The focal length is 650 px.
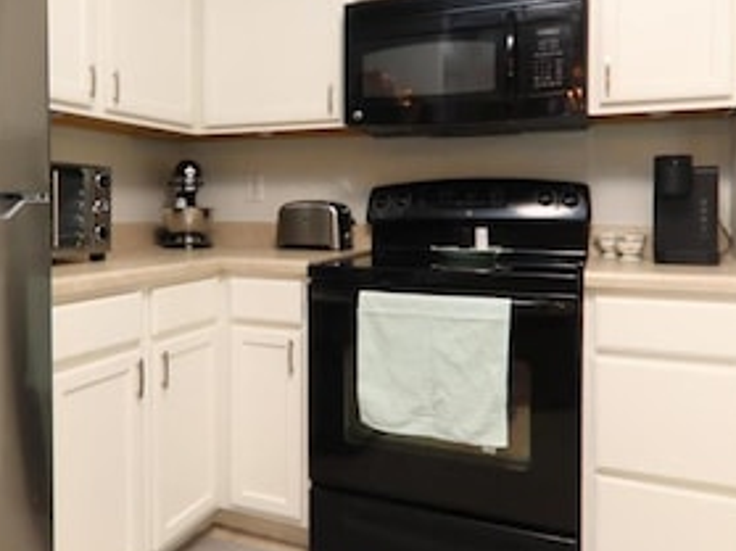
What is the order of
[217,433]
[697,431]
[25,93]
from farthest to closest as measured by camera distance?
[217,433]
[697,431]
[25,93]

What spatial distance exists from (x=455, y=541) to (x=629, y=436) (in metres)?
0.53

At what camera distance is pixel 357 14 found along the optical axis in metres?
2.07

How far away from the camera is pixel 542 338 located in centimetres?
170

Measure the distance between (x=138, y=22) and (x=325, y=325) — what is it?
1113mm

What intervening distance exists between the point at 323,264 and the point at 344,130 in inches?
26.2

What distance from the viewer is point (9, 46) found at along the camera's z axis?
994 mm

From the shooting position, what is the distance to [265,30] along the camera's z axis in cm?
221

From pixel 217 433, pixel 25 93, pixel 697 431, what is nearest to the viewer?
pixel 25 93

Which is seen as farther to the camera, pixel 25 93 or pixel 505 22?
pixel 505 22

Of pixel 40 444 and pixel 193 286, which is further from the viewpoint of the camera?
pixel 193 286

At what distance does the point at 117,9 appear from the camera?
5.96 ft

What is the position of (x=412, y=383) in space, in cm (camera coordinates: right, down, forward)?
(11, 28, 181)

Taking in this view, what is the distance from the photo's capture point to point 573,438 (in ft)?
5.64

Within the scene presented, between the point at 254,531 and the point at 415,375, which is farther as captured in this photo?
the point at 254,531

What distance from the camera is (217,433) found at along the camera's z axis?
205 centimetres

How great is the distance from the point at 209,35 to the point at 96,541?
5.46 feet

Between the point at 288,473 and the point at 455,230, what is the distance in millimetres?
949

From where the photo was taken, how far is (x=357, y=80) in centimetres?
211

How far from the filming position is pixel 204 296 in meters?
1.94

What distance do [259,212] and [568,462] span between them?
149cm

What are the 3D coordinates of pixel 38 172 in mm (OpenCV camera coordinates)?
(-580, -181, 1071)

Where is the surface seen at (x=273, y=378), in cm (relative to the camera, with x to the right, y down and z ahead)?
(-31, 31, 202)
